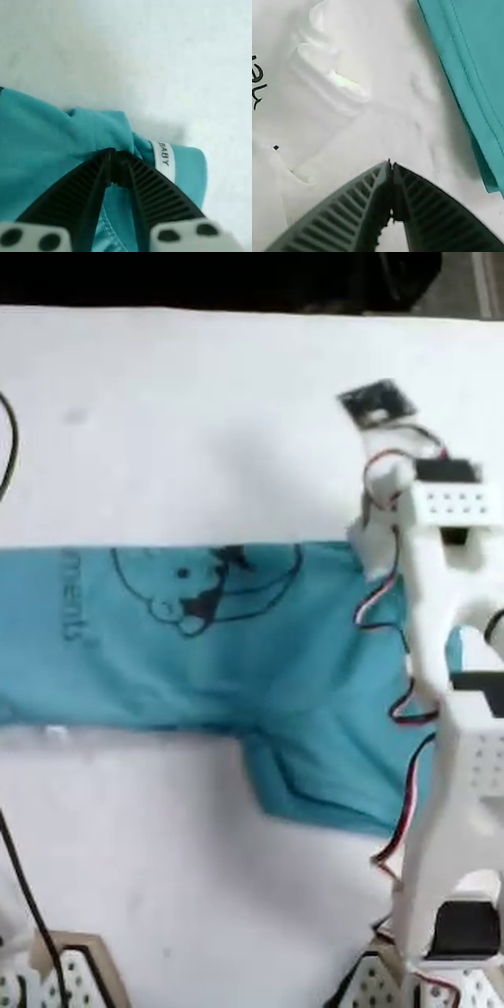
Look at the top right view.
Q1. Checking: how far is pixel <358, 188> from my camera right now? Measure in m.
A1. 0.12 metres.

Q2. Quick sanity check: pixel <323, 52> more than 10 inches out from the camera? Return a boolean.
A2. False

